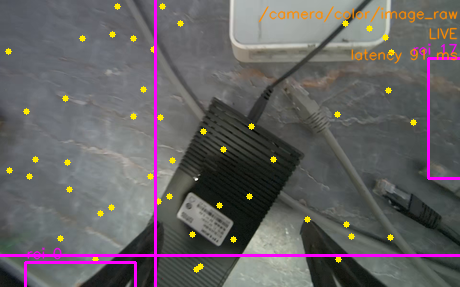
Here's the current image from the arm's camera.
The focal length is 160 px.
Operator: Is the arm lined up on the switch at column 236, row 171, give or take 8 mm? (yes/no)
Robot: No
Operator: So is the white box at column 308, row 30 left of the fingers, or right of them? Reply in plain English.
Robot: Pretty sure it's right.
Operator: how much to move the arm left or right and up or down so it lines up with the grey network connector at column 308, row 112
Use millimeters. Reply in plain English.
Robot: 62 mm to the right and 47 mm up, then it's aligned.
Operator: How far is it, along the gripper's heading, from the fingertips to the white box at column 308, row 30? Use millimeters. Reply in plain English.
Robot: Approx. 66 mm.
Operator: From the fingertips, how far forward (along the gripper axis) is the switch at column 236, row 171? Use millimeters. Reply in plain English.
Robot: 28 mm.
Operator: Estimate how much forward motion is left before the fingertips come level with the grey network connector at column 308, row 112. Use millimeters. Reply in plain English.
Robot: 60 mm more.
